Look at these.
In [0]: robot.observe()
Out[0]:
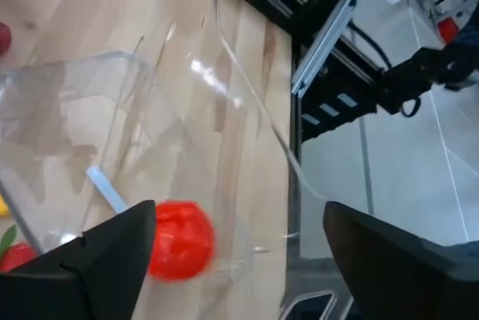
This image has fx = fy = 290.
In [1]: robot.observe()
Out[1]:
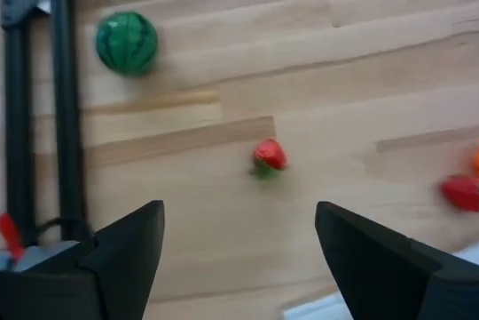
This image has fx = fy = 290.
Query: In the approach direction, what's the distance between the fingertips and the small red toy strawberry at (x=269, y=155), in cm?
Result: 15.7 centimeters
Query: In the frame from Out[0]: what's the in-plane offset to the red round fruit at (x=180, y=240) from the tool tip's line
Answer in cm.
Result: left: 3.2 centimeters, down: 5.3 centimeters
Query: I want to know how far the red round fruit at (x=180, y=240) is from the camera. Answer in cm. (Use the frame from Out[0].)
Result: 18.2 centimeters
